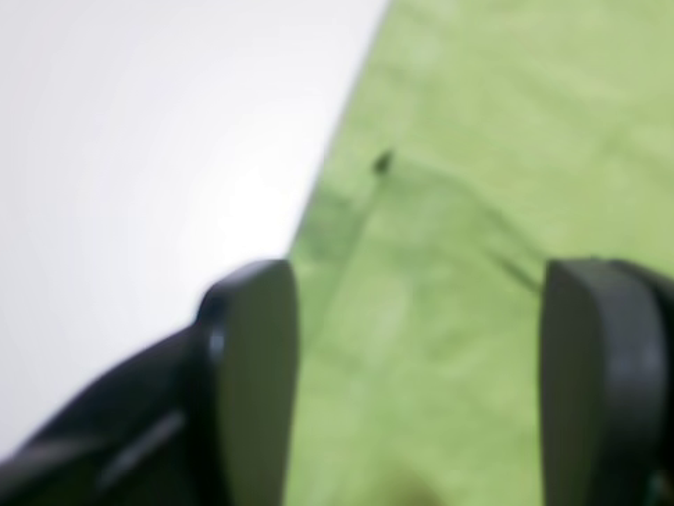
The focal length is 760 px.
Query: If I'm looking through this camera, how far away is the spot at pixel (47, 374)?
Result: approx. 6.7 inches
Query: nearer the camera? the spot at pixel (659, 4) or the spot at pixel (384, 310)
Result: the spot at pixel (384, 310)
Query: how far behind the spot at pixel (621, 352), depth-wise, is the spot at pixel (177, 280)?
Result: approx. 4.0 inches
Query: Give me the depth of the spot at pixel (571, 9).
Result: approx. 9.4 inches
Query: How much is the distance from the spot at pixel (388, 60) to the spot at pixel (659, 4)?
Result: approx. 3.8 inches
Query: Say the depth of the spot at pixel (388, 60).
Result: approx. 8.6 inches
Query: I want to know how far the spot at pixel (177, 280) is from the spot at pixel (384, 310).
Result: approx. 1.9 inches
